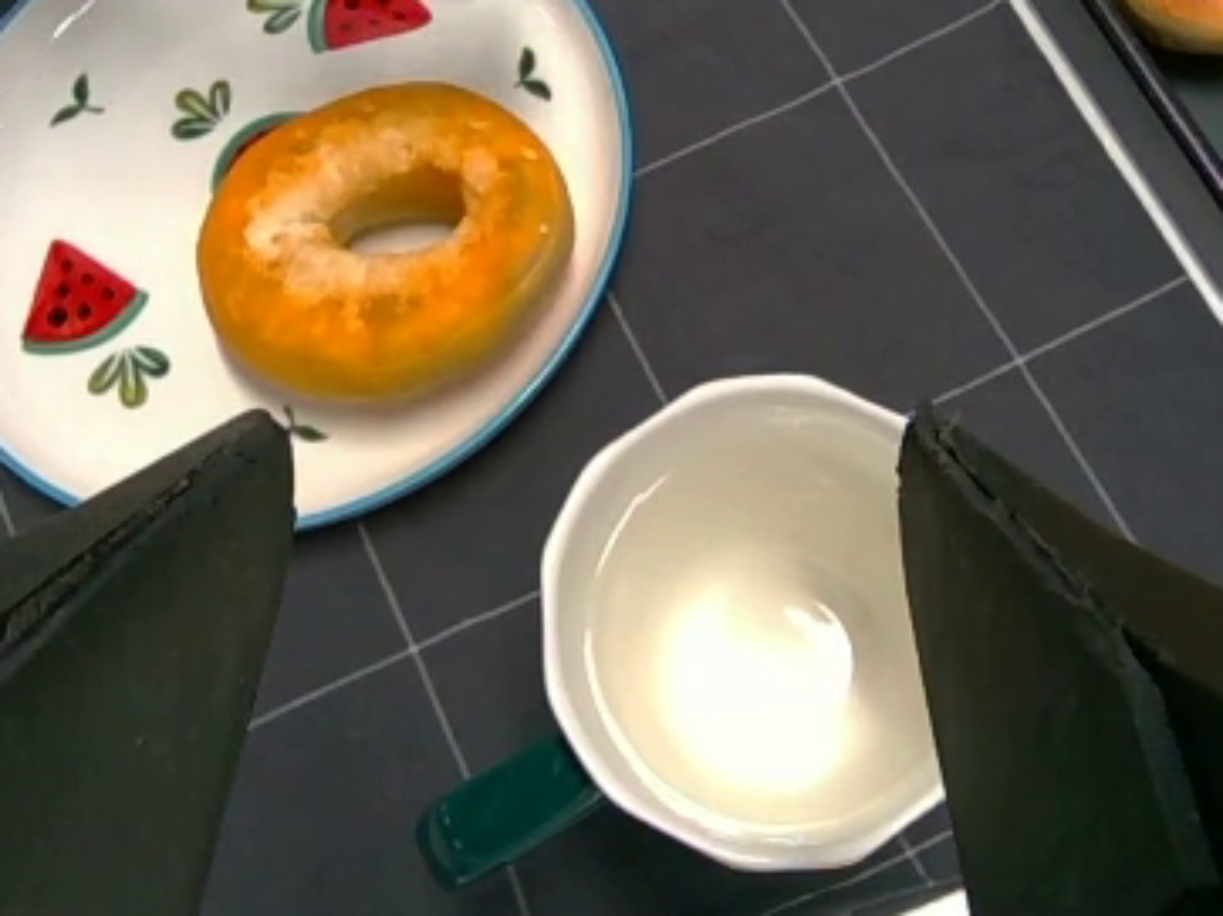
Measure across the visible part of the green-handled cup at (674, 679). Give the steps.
Physical size ≈ 7.3 cm
Edge pixels: (663, 411), (681, 840)
Apparent size = √((681 - 663)² + (840 - 411)²) = 429 px
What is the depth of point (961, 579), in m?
0.123
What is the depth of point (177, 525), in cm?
11.0
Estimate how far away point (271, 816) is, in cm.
32.6
